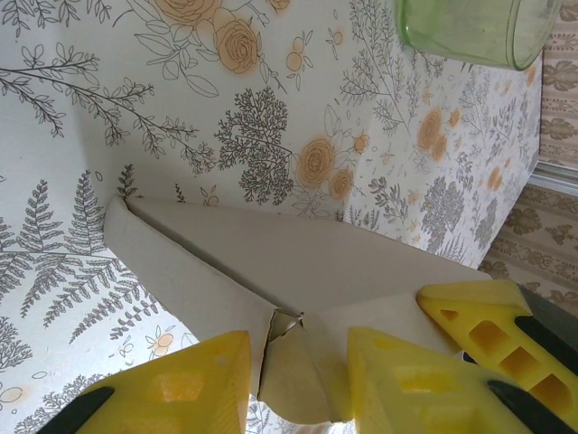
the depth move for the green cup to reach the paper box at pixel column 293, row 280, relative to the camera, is closer
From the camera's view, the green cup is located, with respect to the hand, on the right.
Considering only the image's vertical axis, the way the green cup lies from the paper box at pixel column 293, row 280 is up.
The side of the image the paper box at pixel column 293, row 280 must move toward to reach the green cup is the right.
